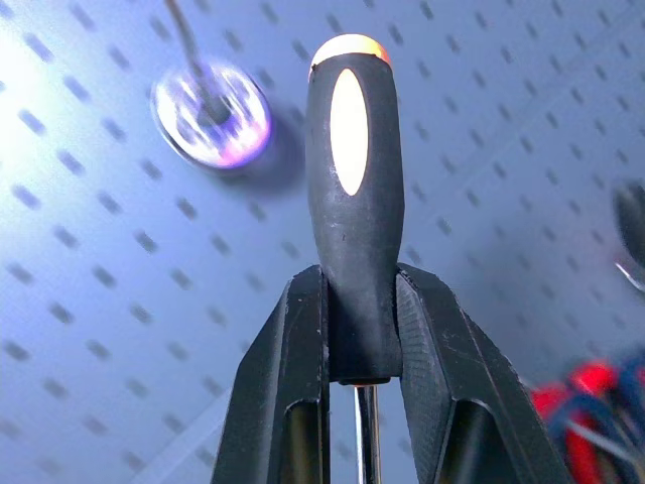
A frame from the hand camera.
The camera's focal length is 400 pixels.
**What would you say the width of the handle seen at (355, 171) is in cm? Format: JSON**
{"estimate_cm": 2.3}

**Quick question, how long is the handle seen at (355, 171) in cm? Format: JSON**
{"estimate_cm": 8.6}

